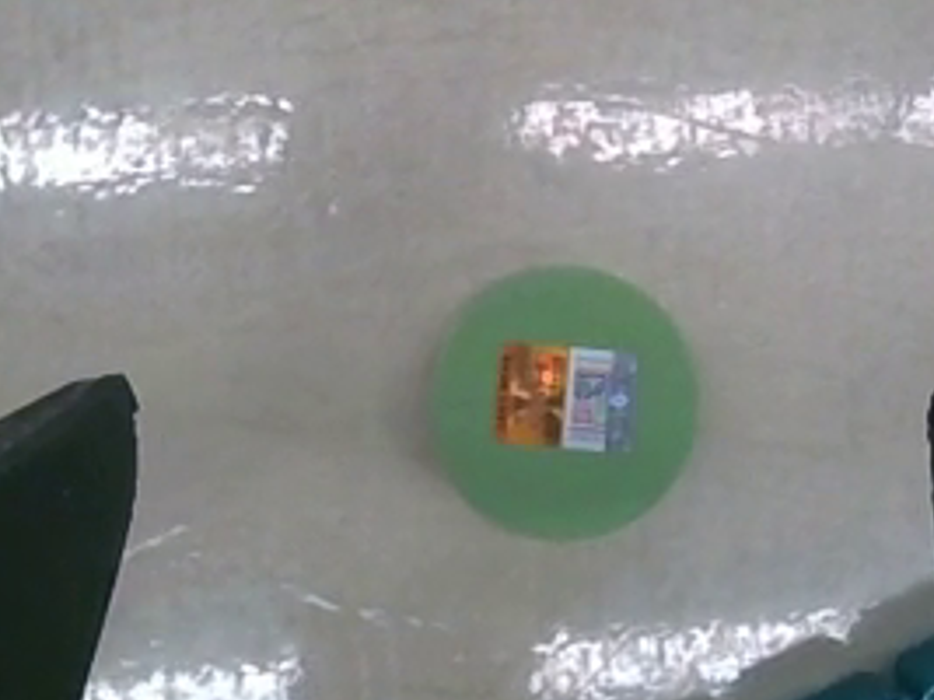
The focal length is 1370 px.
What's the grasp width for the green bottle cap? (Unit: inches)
1.9 in
